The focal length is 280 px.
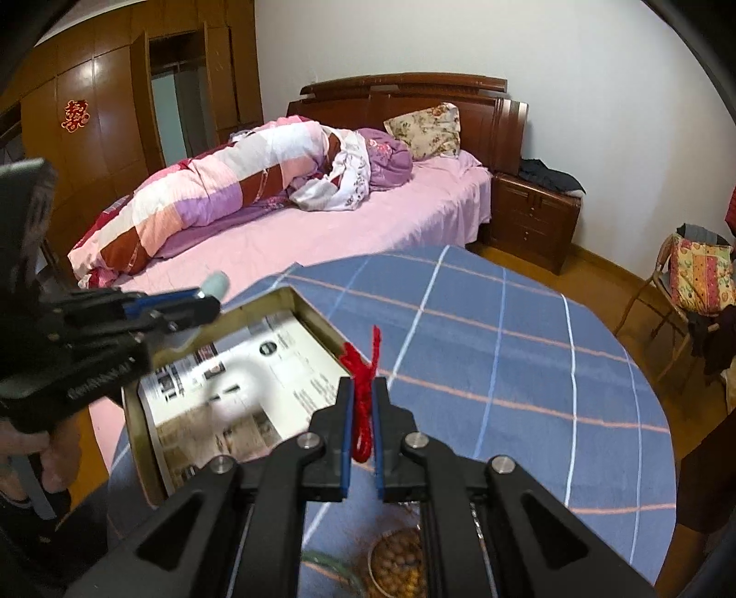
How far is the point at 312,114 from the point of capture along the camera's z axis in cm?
197.3

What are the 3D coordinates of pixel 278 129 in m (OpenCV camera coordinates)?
(-0.288, -0.661, 0.818)

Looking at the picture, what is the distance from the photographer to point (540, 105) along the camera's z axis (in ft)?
3.62

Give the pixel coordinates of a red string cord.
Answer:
[364,368]

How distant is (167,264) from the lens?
0.74 m

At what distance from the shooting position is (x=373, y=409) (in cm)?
9.8

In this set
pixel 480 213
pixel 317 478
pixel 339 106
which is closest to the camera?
pixel 317 478

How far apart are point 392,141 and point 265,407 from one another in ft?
4.15

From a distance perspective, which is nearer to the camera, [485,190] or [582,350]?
[582,350]

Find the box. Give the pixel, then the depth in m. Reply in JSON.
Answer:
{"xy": [138, 414], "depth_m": 0.190}

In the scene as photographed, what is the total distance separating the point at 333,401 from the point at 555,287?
1.53 meters

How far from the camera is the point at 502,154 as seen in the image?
130.5cm

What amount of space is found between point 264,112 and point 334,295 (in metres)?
3.33

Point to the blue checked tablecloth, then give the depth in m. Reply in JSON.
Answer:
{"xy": [506, 345], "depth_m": 0.265}

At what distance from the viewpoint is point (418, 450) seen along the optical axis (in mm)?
75

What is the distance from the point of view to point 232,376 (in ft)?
0.82

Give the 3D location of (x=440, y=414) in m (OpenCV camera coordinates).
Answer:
(0.069, 0.084, 0.222)

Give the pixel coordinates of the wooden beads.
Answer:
[396, 566]

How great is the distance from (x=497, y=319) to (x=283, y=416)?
0.24 metres

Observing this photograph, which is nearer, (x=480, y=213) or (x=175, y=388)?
(x=175, y=388)

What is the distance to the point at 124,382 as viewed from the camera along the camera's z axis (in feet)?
0.27
